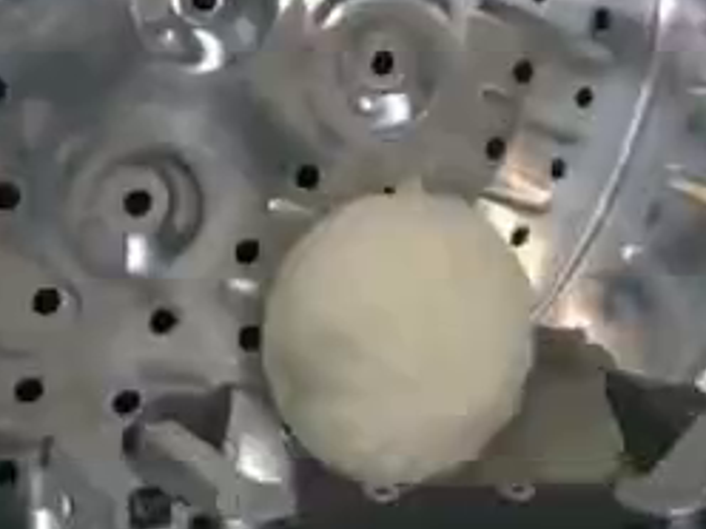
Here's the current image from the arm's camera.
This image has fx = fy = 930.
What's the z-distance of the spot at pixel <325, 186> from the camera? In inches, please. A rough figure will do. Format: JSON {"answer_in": 9}
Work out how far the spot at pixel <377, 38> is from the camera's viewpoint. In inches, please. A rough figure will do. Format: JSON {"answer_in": 8}
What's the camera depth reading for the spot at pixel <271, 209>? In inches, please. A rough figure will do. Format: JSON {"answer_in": 8}
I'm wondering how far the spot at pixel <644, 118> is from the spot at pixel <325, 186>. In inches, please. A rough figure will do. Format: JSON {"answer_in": 3}
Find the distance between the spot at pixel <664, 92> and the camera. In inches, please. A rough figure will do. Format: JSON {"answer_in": 9}
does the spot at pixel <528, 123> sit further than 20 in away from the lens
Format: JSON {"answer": false}
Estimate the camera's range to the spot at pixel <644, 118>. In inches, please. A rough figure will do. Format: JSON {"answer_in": 9}
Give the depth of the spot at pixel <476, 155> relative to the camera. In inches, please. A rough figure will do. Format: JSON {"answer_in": 9}
